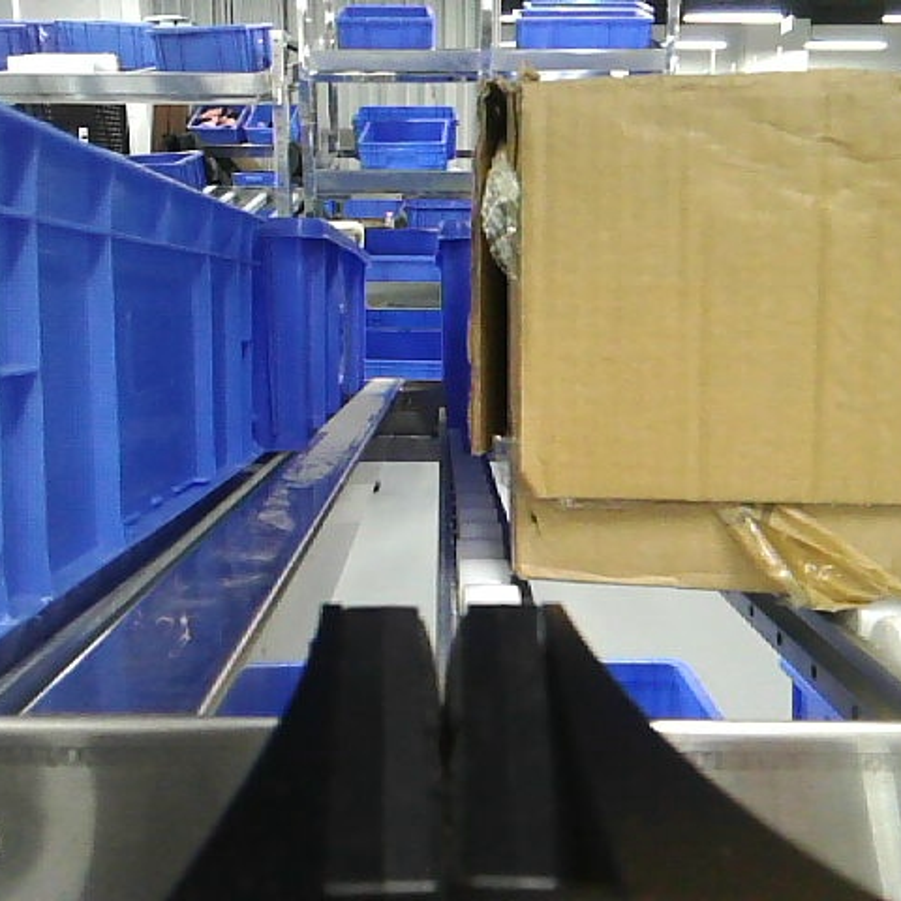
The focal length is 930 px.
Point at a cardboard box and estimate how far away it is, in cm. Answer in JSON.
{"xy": [759, 282], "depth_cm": 33.5}
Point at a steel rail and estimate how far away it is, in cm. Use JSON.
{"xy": [29, 809], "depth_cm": 22.5}
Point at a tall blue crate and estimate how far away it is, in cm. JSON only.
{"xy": [29, 359], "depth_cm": 29.8}
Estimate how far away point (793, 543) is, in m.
0.34
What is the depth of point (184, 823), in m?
0.23
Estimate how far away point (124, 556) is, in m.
0.38
